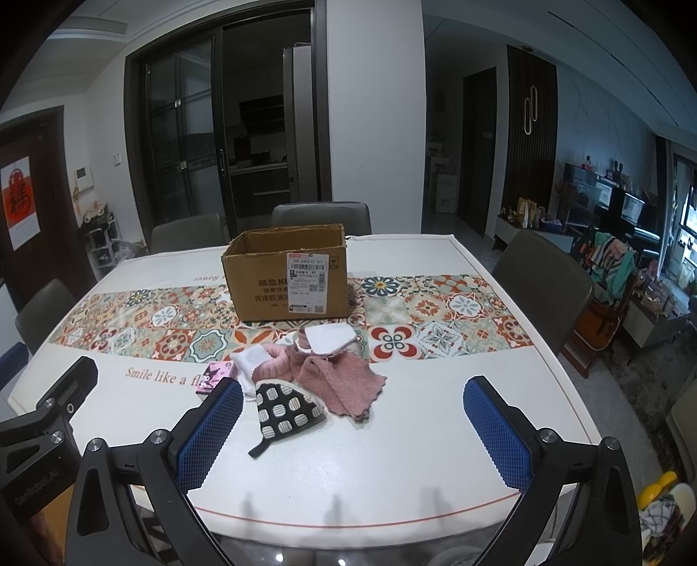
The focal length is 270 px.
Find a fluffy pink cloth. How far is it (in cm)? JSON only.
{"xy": [342, 380], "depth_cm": 37.6}
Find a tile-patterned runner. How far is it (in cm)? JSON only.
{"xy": [419, 317], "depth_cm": 53.5}
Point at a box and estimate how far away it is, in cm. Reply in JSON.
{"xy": [269, 266], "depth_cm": 46.1}
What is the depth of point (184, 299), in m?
0.61
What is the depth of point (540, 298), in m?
0.54
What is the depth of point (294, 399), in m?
0.33
